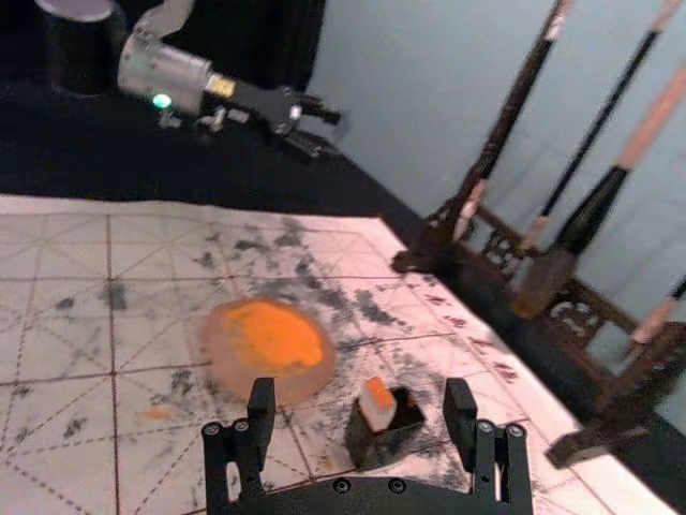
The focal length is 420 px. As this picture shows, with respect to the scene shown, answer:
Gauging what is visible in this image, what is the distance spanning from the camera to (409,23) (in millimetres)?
715

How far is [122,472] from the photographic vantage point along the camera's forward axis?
216 millimetres

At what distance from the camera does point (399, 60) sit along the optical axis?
74.3 cm

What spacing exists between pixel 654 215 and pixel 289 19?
803 mm

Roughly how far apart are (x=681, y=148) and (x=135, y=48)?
0.52m

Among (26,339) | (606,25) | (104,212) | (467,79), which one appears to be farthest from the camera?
(467,79)

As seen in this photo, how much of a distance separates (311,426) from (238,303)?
0.12m

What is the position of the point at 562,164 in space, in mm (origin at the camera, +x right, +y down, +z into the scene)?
(264, -111, 498)

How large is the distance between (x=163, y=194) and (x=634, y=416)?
49.4cm

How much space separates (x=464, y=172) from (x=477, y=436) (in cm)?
53.6

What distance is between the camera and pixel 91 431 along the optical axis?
22.9 centimetres

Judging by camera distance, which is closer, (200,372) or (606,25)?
(200,372)

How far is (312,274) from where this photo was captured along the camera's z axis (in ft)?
1.43

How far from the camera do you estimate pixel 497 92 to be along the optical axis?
0.57 metres

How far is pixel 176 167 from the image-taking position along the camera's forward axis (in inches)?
21.93

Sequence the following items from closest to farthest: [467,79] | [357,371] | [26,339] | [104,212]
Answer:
[26,339] < [357,371] < [104,212] < [467,79]

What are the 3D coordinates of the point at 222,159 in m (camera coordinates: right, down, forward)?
(-0.178, -0.148, 0.635)

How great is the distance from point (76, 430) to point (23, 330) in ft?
0.29

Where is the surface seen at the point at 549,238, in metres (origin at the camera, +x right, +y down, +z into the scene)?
(0.248, -0.022, 0.499)

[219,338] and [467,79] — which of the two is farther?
[467,79]

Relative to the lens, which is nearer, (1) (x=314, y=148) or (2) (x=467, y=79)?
(1) (x=314, y=148)

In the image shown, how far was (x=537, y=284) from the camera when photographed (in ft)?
1.16

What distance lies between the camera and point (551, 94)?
1.659 ft
